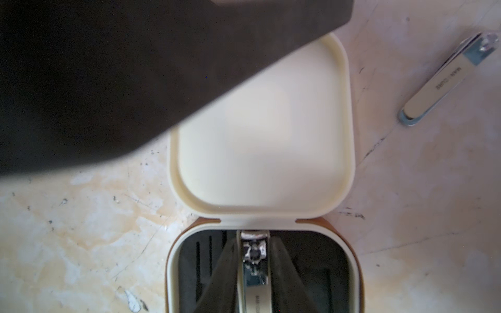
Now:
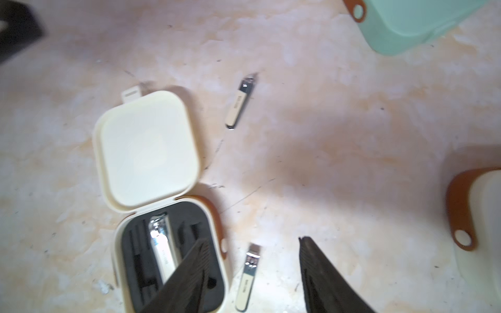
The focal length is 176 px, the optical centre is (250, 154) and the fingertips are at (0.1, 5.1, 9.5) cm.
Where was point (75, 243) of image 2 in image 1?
[97, 224]
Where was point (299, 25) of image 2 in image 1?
out of view
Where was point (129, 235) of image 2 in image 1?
[196, 249]
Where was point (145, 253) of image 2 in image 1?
[217, 286]
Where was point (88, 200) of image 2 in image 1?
[126, 166]
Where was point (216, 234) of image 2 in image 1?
[358, 295]
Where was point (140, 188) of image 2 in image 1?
[231, 183]
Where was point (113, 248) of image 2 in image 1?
[170, 263]
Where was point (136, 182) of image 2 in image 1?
[227, 173]
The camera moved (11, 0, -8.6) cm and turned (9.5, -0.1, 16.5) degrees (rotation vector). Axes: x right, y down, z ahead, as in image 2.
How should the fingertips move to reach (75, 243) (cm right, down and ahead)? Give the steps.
In image 1: (97, 224)
Lens distortion: small
Without the rotation = (97, 224) rotated by (-9.5, 0.1, -16.5) degrees = (114, 307)
Shift in y = 307 - 243 = 64 px
Pixels from centre = 307 - 154 = 153 px
Depth = (focal length × move down - pixels from centre × move ahead) / shift = (176 × 0 - 153 × (-8.6)) / 64 = (0 - (-1315.8)) / 64 = 1315.8 / 64 = 20.6 cm
Right of the camera ≈ -20.6 cm
Down from the camera ≈ 9.8 cm
From the fingertips = (right, down, depth) - fingertips = (-20.6, 9.8, 20.6) - (0.1, 5.1, 9.5) = (-20.7, 4.7, 11.1) cm
Would the fingertips close on that exact spot? no
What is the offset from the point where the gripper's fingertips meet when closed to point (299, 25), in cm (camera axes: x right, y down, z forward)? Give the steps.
In image 1: out of view, so can't triangulate
Estimated depth ≈ 20.5 cm
Right of the camera ≈ 5.7 cm
Down from the camera ≈ -14.0 cm
From the fingertips = (right, down, depth) - fingertips = (5.7, -14.0, 20.5) - (0.1, 5.1, 9.5) = (5.6, -19.1, 11.0) cm
Would the fingertips close on that exact spot? no
